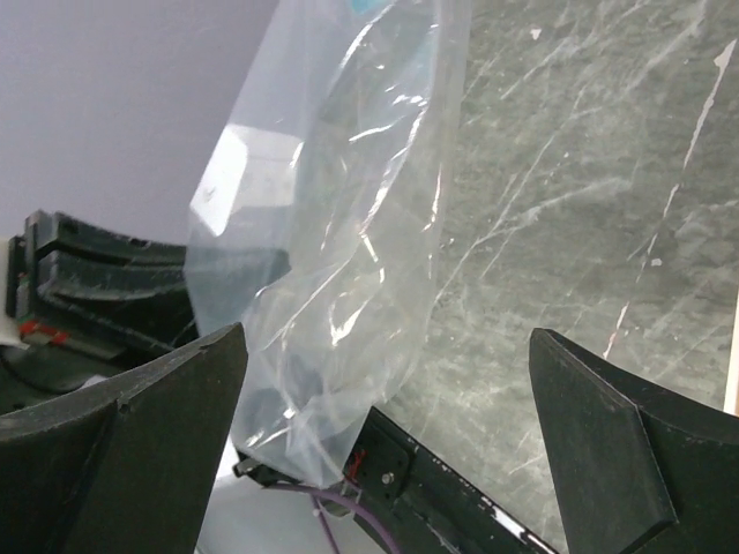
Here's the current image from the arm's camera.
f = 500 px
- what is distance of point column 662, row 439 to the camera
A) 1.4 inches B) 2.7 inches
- B
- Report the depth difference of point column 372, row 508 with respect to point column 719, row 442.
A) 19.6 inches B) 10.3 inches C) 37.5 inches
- A
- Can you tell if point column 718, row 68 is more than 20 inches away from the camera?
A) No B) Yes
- A
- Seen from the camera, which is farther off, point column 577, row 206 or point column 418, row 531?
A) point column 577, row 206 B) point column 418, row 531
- B
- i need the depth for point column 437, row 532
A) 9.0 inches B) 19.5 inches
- B
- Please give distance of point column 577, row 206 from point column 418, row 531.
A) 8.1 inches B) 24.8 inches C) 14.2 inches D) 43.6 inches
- C
